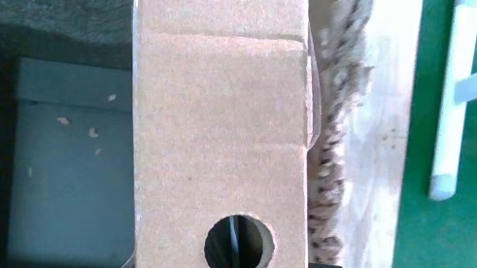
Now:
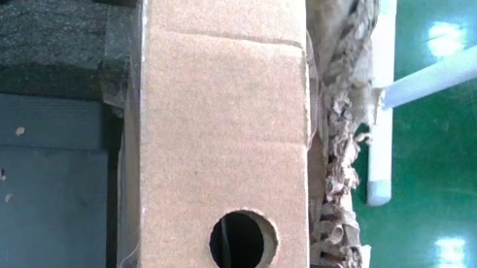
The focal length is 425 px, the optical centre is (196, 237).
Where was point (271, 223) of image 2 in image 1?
moved
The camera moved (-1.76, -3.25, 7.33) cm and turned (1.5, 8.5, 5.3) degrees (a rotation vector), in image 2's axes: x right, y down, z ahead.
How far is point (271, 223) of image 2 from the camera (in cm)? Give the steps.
Match in image 1: it moved, so can't triangulate
Estimated depth ≈ 12.3 cm
